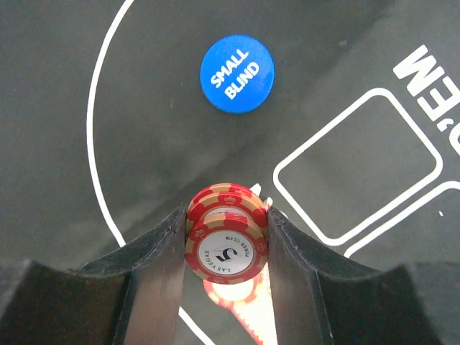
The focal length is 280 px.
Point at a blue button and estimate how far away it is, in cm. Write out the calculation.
Location: (237, 74)
Edges: (237, 34), (237, 113)
Apparent span = 113 - 34 = 79 px
Real span ~ 4.9 cm
Distance from the camera = focal length * real span / apparent span = 280 * 4.9 / 79 = 17.4 cm
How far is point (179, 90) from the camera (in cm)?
19.5
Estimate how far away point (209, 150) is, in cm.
20.0
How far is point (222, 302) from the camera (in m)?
0.19
